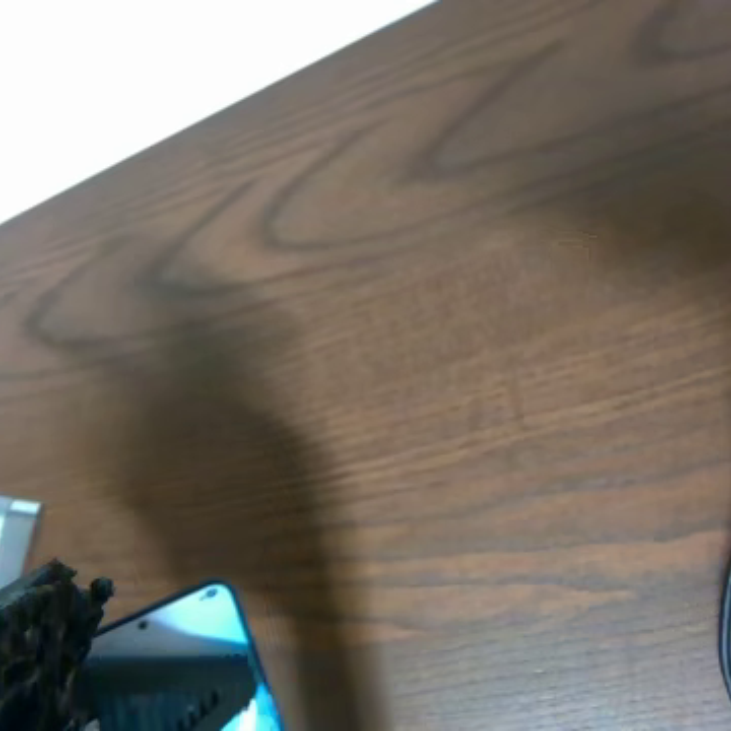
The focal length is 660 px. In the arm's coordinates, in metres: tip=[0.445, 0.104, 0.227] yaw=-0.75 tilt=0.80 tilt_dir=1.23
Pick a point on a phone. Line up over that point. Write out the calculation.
Phone: pixel (175, 677)
Where the gripper would land: (586, 575)
Gap right in the picture ~ -0.143 m
Gap up in the picture ~ -0.037 m
Picture right, in the arm's axes = (cos(yaw), sin(yaw)) = (cos(-0.75), sin(-0.75)) = (0.732, -0.682)
Picture up, in the arm's axes = (-sin(yaw), cos(yaw)) = (0.682, 0.732)
Move = gap right * picture right + gap up * picture up = -0.143 * (0.732, -0.682) + (-0.037) * (0.682, 0.732) = (-0.130, 0.070) m
Goal = tip + move = (0.445, 0.104) + (-0.130, 0.070) = (0.315, 0.174) m
Distance to move = sqrt((-0.130)**2 + 0.070**2) = 0.148 m
Lined up to begin with (within 0.02 m)? 0.148 >= 0.02, so no
